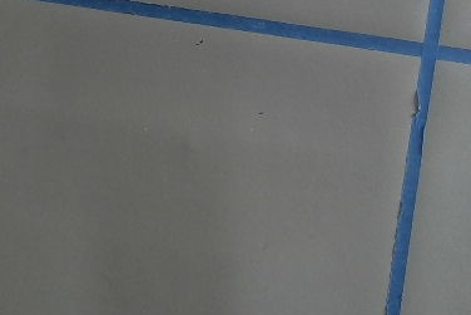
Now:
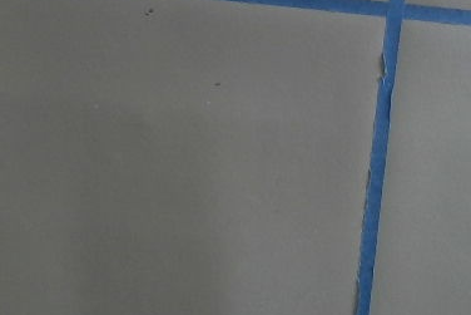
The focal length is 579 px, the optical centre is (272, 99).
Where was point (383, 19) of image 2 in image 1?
[419, 58]
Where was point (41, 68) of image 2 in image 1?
[96, 91]
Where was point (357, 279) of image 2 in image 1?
[385, 305]
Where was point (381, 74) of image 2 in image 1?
[415, 111]
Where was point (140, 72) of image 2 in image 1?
[188, 98]
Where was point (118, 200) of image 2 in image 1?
[161, 219]
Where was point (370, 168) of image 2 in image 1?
[401, 199]
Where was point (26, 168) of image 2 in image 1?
[76, 185]
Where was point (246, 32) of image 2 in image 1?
[289, 65]
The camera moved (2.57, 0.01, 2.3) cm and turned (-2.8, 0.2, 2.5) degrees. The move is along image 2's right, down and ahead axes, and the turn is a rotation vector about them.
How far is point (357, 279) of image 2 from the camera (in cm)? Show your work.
Same point in image 1: (385, 305)
Lens distortion: small
With the camera's turn undone = (385, 305) rotated by (2.8, -0.2, -2.5) degrees = (389, 269)
Parallax in x = 389 - 357 = 32 px
Pixels from centre = 389 - 272 = 117 px
Depth = (focal length * move right - pixels from centre * move ahead) / parallax = (579 * 2.57 - 117 * 2.3) / 32 = (1488.03 - 269.1) / 32 = 1218.93 / 32 = 38.1 cm
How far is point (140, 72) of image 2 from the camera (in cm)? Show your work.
Same point in image 1: (188, 98)
Lens distortion: small
With the camera's turn undone = (188, 98) rotated by (2.8, -0.2, -2.5) degrees = (185, 73)
Parallax in x = 185 - 140 = 45 px
Pixels from centre = 185 - 272 = -87 px
Depth = (focal length * move right - pixels from centre * move ahead) / parallax = (579 * 2.57 - (-87) * 2.3) / 45 = (1488.03 - (-200.1)) / 45 = 1688.13 / 45 = 37.5 cm
